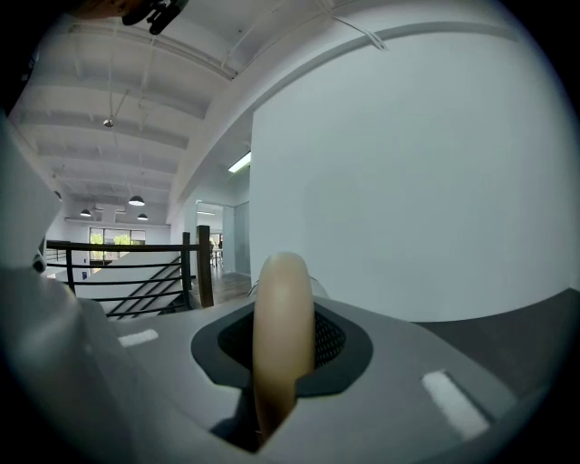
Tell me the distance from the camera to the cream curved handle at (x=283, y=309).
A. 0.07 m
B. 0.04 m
A. 0.07 m
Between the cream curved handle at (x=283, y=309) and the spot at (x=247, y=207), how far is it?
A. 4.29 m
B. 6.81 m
A. 4.29 m
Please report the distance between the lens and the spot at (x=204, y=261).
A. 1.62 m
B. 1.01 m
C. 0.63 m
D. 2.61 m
A. 1.62 m
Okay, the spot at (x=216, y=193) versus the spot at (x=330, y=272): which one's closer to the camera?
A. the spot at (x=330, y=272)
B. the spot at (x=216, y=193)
A. the spot at (x=330, y=272)
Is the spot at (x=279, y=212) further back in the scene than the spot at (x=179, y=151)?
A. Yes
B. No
B. No
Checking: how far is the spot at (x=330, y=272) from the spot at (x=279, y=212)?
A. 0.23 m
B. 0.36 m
B. 0.36 m
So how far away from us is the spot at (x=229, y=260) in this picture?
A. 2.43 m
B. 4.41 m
B. 4.41 m
